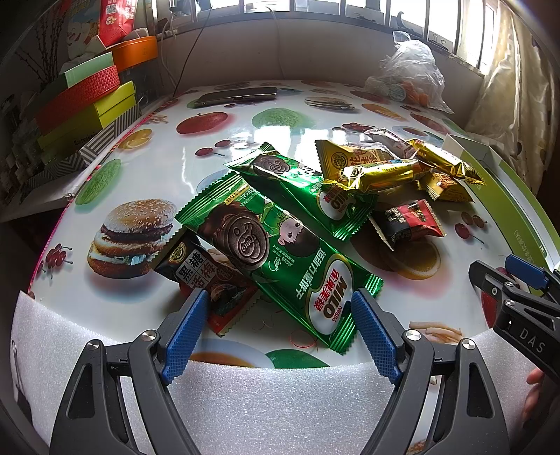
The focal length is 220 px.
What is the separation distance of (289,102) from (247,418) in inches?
16.36

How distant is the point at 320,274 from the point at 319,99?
36.7 cm

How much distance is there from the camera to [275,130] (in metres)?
0.25

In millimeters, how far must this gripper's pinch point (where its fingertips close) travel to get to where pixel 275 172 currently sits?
90

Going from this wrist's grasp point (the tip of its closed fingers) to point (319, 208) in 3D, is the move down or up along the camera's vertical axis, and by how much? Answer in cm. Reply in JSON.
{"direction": "up", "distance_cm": 5.3}

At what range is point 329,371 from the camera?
92 mm

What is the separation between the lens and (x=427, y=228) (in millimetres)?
132

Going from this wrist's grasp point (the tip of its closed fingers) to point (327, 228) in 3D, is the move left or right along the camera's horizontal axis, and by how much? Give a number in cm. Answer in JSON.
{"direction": "right", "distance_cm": 3.2}

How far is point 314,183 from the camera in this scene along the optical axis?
156 millimetres

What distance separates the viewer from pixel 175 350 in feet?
0.22

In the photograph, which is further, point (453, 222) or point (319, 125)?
point (319, 125)

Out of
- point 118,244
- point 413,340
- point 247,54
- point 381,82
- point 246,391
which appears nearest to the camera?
point 413,340

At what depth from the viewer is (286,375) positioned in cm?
9.2

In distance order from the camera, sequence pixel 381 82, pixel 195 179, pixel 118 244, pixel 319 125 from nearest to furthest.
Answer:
pixel 118 244, pixel 195 179, pixel 319 125, pixel 381 82

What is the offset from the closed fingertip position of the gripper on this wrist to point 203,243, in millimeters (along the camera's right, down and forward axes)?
(-50, -29, 9)

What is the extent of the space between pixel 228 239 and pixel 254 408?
0.302ft

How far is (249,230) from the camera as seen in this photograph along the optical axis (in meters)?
0.12

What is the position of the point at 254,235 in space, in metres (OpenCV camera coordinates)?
(-0.013, 0.000, 0.120)

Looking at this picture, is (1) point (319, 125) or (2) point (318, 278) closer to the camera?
(2) point (318, 278)

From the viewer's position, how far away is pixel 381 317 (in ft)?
0.26

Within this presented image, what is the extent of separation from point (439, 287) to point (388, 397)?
8.4 centimetres

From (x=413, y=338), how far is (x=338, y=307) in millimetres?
51

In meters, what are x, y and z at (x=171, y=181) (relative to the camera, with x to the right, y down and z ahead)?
(-0.106, -0.053, 0.191)

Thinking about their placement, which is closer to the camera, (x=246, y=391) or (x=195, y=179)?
(x=246, y=391)

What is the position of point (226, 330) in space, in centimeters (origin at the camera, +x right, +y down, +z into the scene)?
(-2.9, 5.3, 10.9)

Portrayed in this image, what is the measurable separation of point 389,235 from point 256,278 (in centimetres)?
9.4

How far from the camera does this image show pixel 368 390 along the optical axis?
8.3 cm
